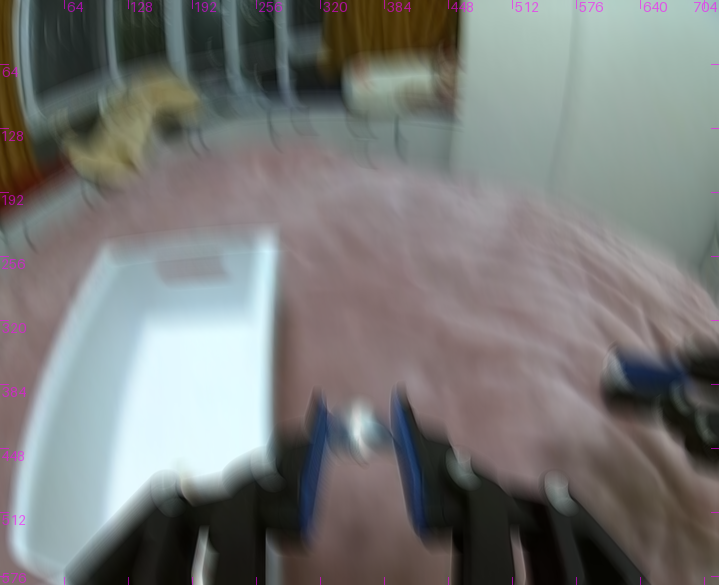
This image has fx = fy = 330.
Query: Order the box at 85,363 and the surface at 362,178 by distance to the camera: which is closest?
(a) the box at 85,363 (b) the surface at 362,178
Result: a
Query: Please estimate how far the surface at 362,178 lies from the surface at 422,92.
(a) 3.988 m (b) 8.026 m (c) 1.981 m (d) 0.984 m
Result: d
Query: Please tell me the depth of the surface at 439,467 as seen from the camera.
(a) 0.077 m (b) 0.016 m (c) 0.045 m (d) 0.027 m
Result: a
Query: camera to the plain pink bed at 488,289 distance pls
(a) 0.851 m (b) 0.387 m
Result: b
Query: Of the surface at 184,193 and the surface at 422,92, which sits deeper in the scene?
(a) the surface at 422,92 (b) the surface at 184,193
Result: a
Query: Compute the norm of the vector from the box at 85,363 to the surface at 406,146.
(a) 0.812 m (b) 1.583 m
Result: b
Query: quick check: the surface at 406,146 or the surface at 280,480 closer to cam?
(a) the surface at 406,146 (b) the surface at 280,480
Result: b
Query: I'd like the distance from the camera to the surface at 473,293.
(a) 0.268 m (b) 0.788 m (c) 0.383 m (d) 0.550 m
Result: c
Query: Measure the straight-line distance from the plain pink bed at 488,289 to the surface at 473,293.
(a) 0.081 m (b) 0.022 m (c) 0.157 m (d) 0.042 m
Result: b
